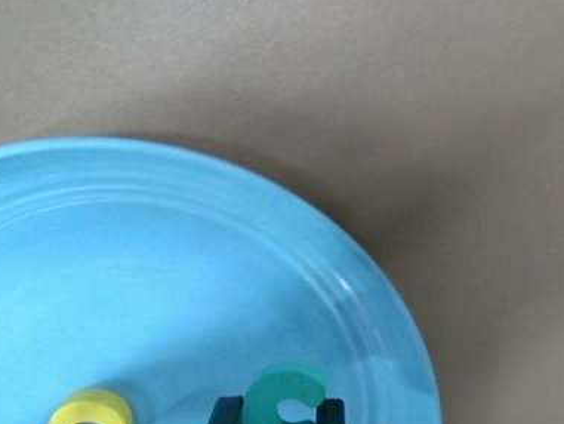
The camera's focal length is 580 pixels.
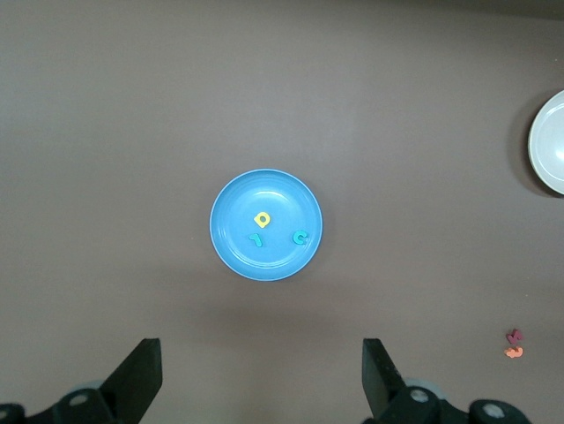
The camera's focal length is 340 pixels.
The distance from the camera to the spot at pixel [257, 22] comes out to 23.4 inches.
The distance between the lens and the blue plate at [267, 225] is 24.2 inches.
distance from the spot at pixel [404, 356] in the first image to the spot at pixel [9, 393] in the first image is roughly 4.8 inches
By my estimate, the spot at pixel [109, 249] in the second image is 24.5 inches from the camera.
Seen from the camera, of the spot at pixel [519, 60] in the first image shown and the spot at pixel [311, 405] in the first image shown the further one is the spot at pixel [519, 60] in the first image shown.
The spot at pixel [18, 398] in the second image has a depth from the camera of 25.2 inches.
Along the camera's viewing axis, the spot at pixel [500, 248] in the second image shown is 25.0 inches out.
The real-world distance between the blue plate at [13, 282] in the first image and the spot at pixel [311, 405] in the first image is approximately 3.7 inches.
